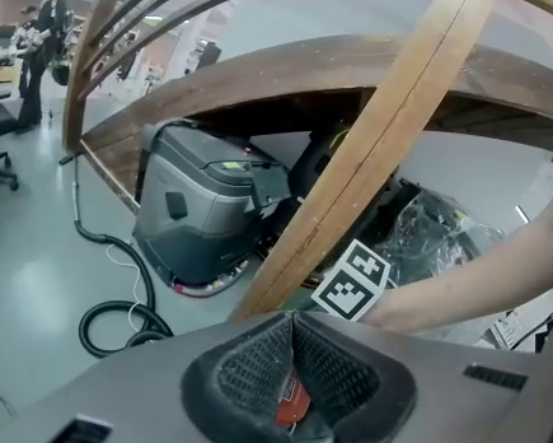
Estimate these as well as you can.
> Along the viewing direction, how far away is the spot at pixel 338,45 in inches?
~19.3 inches.
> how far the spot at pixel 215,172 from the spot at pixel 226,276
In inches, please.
~26.3 inches.
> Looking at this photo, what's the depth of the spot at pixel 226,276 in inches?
~42.3 inches.
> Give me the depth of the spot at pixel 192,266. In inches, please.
~32.1 inches.
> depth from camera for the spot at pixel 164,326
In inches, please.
~26.6 inches.
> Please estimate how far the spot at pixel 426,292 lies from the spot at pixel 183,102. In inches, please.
~42.5 inches.
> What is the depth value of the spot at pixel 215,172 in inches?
~24.4 inches.
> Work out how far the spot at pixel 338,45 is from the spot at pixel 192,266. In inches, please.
~40.9 inches.
